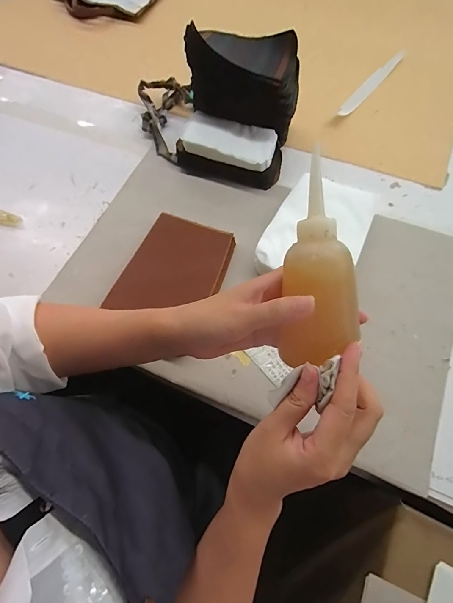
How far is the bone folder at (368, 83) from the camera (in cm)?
64.8
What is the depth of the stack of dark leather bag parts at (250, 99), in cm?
53.1
